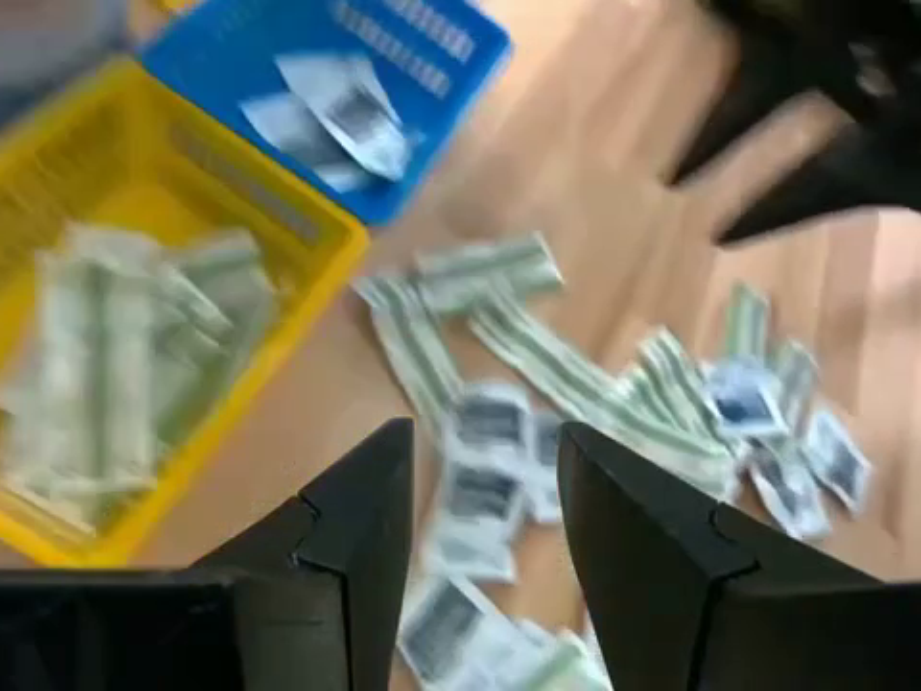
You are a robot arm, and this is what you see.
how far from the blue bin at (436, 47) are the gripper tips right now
29.0 centimeters away.
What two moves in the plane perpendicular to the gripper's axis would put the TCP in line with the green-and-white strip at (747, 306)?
Shift 18.9 centimeters right and 5.4 centimeters down.
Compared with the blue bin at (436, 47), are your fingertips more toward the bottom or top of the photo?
The fingertips are closer to the bottom edge than the blue bin at (436, 47).
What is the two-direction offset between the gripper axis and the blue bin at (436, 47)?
It's 1.2 centimeters left and 9.5 centimeters up in the gripper's frame.
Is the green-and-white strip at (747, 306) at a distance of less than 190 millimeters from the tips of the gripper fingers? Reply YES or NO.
NO.
